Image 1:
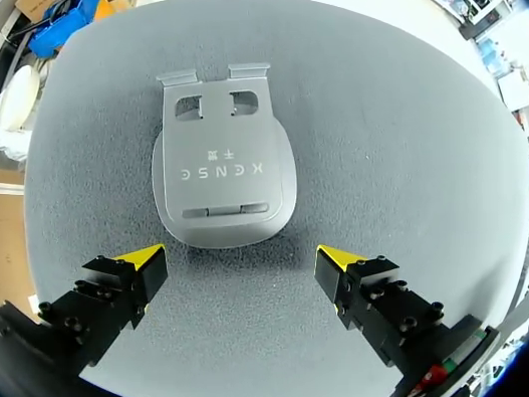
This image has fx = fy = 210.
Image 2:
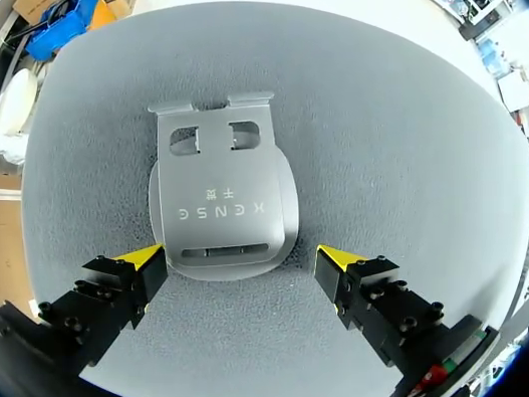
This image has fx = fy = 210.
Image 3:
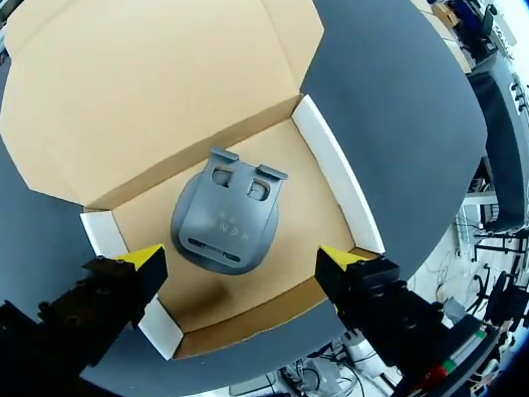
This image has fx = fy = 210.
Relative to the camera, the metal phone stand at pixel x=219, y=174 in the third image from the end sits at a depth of 10.3 centimetres.
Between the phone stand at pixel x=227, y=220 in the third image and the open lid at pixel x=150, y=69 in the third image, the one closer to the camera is the open lid.
